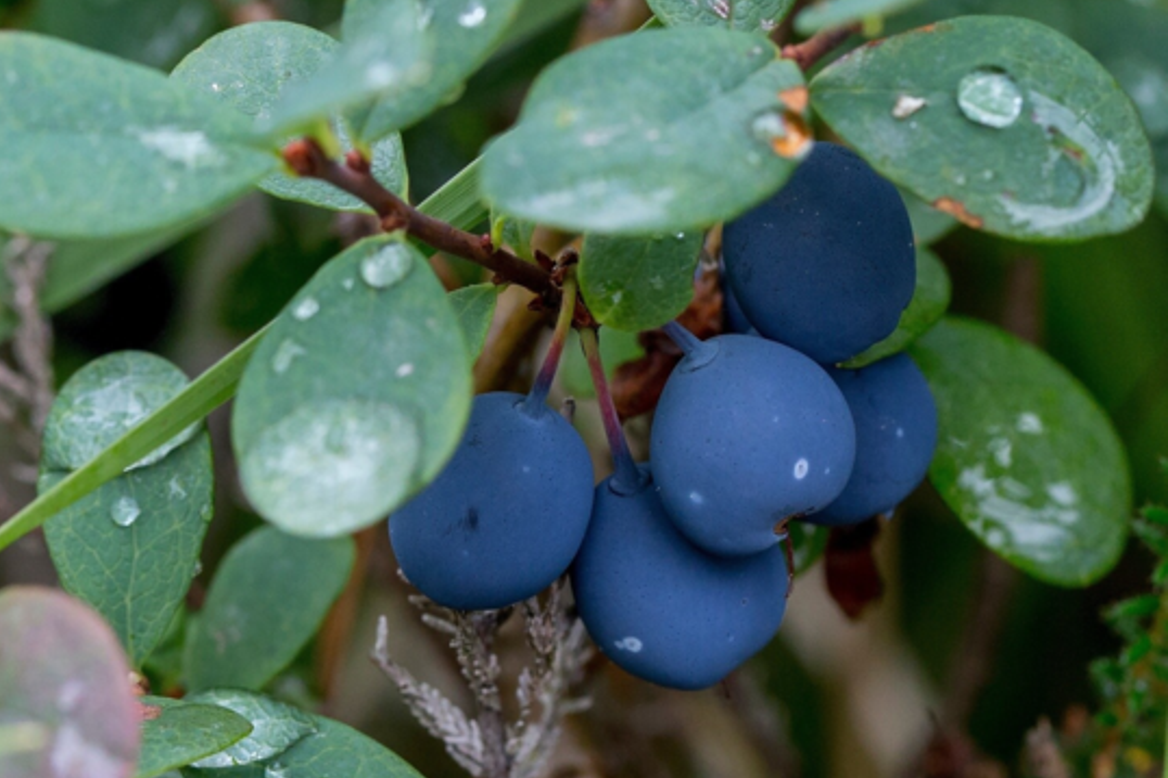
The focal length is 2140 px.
Query: Along its longest axis, how long is the cluster of blue berries located at <708, 448>? Reply in plain English.
Result: 0.025 m or so.
Query: Quick one: depth of the blueberry located at <498, 509>? Reply in plain English.
Result: It's roughly 0.092 m from the lens.
Query: Tell me how far into the scene the cluster of blue berries located at <708, 448> sits, measured from the camera. Reply in plain English.
Result: It's about 0.093 m away.
